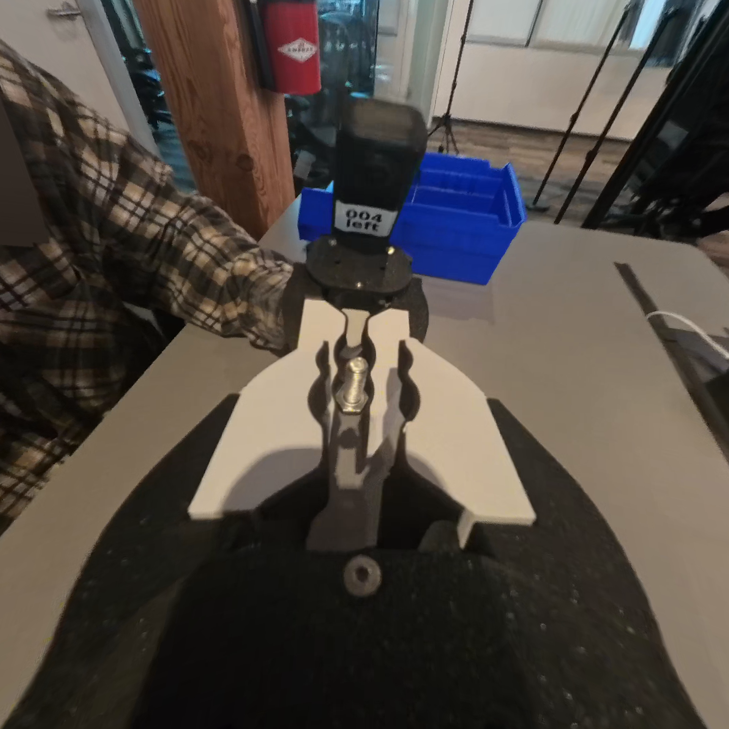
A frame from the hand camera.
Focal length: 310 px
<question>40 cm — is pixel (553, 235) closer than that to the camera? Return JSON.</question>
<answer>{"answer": false}</answer>
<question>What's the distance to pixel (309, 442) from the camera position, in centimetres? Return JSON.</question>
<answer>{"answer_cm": 7.8}</answer>
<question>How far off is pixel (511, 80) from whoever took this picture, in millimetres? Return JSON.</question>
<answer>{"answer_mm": 3626}</answer>
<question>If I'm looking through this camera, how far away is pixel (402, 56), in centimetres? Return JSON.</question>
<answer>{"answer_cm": 347.0}</answer>
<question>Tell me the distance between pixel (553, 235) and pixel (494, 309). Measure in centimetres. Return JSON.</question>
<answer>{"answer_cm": 28.1}</answer>
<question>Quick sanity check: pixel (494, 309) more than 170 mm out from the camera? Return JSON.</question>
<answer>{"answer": true}</answer>
